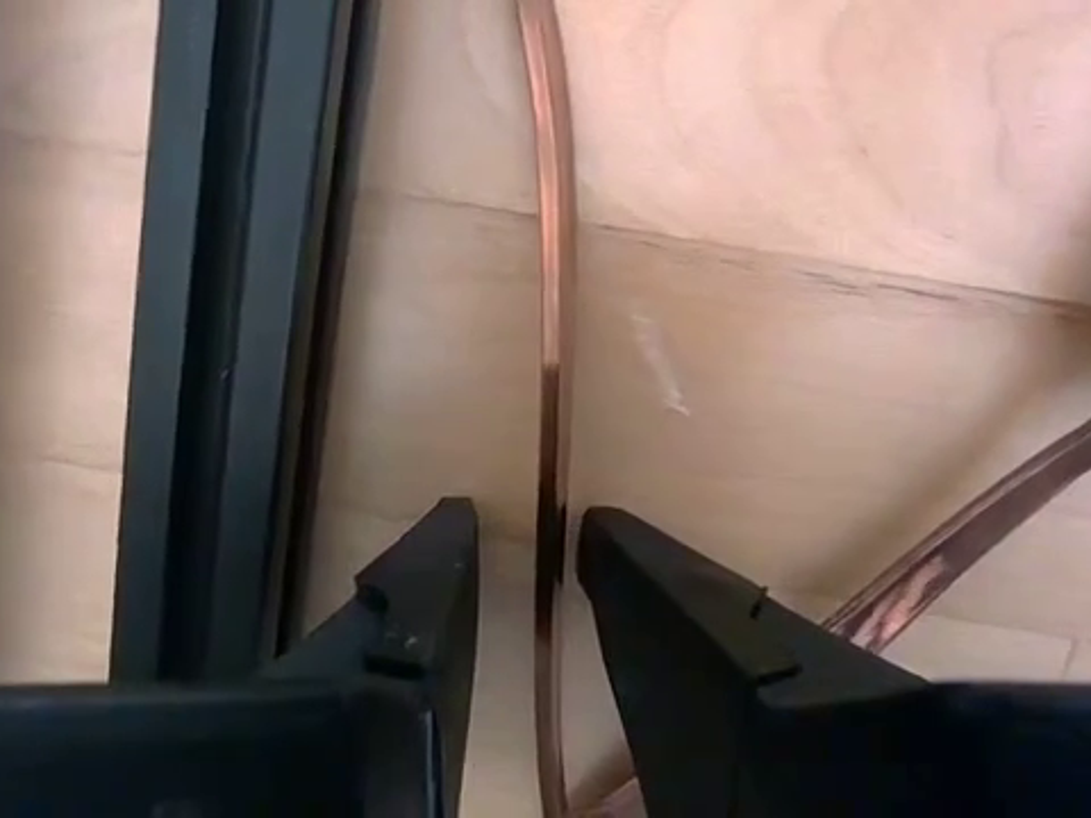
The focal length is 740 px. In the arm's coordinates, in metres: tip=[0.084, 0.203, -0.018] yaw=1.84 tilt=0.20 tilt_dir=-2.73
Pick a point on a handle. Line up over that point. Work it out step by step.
Handle: pixel (546, 566)
Spot straight below the gripper: (546, 544)
Error right in the image ≈ 0.000 m
Error up in the image ≈ -0.001 m
Image right, in the arm's axes = (cos(yaw), sin(yaw)) = (cos(1.84), sin(1.84)) = (-0.266, 0.964)
Image up, in the arm's axes = (-sin(yaw), cos(yaw)) = (-0.964, -0.266)
Move = error right * image right + error up * image up = 0.000 * (-0.266, 0.964) + (-0.001) * (-0.964, -0.266) = (0.001, 0.000) m
Goal = tip + move = (0.084, 0.203) + (0.001, 0.000) = (0.085, 0.203) m
Length of the move = sqrt(0.001^2 + 0.000^2) = 0.001 m
Lined up to begin with (within 0.02 m)? 0.001 < 0.02, so yes
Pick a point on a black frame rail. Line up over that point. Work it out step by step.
Black frame rail: pixel (237, 341)
Spot straight below the gripper: (546, 544)
Error right in the image ≈ -0.037 m
Error up in the image ≈ 0.031 m
Image right, in the arm's axes = (cos(yaw), sin(yaw)) = (cos(1.84), sin(1.84)) = (-0.266, 0.964)
Image up, in the arm's axes = (-sin(yaw), cos(yaw)) = (-0.964, -0.266)
Move = error right * image right + error up * image up = -0.037 * (-0.266, 0.964) + 0.031 * (-0.964, -0.266) = (-0.020, -0.044) m
Goal = tip + move = (0.084, 0.203) + (-0.020, -0.044) = (0.064, 0.159) m
Length of the move = sqrt((-0.020)^2 + (-0.044)^2) = 0.048 m
Lined up to begin with (within 0.02 m)? 0.048 >= 0.02, so no
